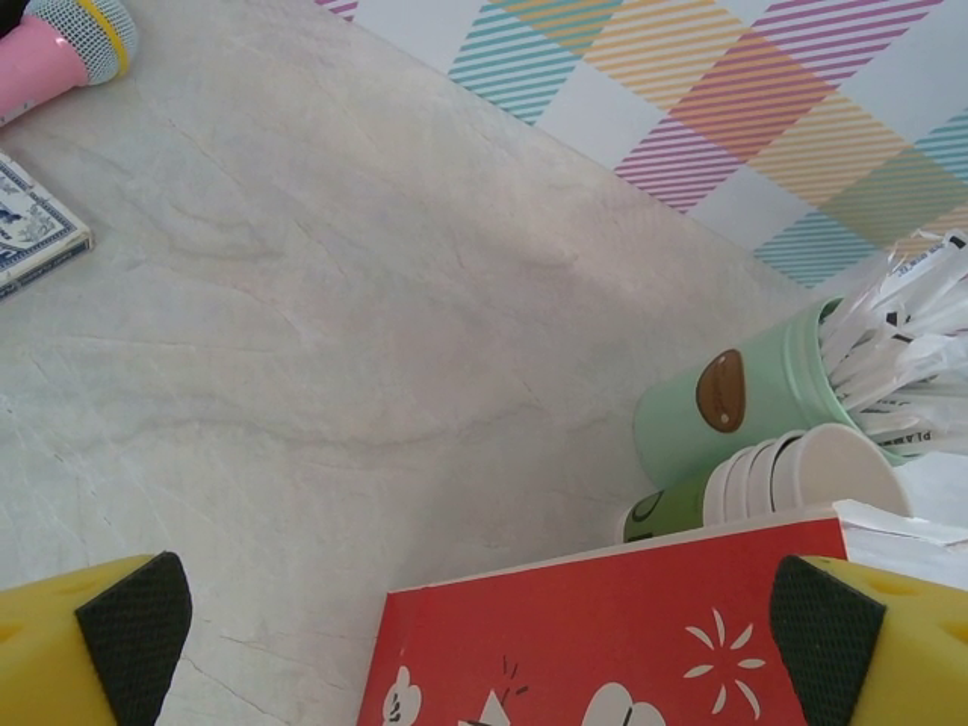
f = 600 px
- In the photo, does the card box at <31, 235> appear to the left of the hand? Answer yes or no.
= yes
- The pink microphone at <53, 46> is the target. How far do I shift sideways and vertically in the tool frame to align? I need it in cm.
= 23.2 to the left; 8.8 up
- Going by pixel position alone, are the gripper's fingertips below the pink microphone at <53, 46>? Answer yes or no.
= yes
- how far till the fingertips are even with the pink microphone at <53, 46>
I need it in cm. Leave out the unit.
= 30.0
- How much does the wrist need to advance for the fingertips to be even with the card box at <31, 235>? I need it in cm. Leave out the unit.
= 23.3
